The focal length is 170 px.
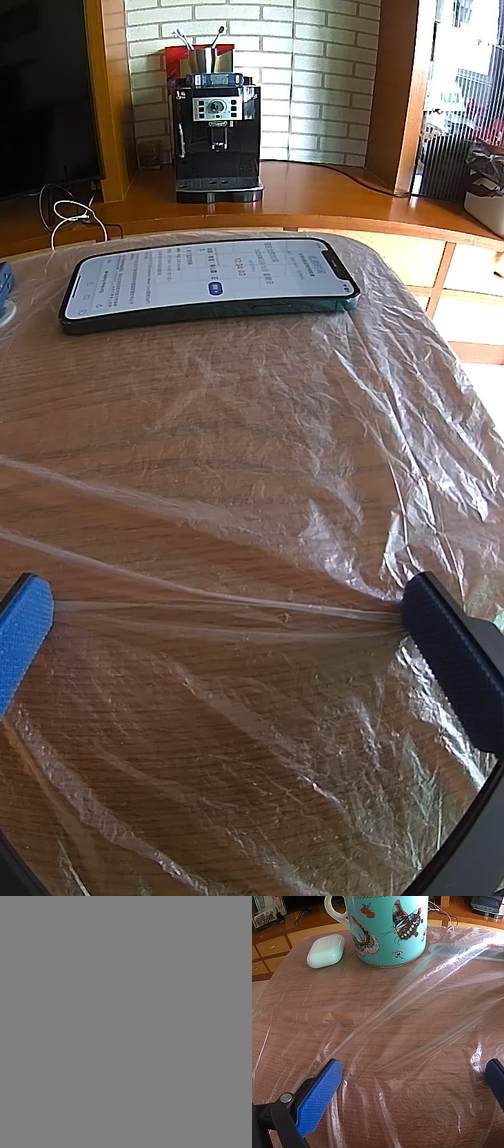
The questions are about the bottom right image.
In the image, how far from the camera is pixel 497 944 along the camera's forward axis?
0.170 m

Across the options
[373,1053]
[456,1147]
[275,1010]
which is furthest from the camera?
[275,1010]

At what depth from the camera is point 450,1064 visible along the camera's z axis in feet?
0.353

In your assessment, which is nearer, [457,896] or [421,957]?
[421,957]

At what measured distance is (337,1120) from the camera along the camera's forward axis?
10.0 centimetres

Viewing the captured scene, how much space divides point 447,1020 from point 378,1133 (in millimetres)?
96

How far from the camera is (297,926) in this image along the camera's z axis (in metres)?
1.047

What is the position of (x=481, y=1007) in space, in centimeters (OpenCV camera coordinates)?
(8.6, -1.2, 12.6)

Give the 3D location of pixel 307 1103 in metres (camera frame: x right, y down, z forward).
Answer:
(-0.036, 0.039, 0.072)

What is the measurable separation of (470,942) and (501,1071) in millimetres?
169

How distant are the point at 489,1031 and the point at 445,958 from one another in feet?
0.304

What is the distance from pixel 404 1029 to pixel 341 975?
0.093 metres

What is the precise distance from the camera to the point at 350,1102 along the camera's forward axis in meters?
0.105

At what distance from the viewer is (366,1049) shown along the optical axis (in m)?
0.124

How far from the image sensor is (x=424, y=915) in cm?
13.5

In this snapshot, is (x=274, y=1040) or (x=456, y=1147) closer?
(x=456, y=1147)

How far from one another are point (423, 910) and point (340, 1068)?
149mm

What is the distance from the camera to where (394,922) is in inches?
5.09

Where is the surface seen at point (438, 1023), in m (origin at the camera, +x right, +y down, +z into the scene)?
(0.046, 0.001, 0.126)

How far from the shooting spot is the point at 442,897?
0.840 meters

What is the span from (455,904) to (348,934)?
109.3 cm

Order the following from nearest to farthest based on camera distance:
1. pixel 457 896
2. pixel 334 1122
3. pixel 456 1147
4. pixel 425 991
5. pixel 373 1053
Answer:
1. pixel 456 1147
2. pixel 334 1122
3. pixel 373 1053
4. pixel 425 991
5. pixel 457 896

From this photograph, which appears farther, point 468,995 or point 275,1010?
point 275,1010
